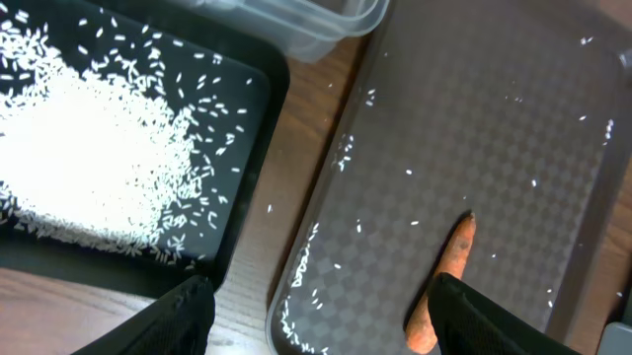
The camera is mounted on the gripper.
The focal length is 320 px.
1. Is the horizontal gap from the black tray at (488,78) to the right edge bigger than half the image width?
no
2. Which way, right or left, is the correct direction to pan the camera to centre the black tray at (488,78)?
right
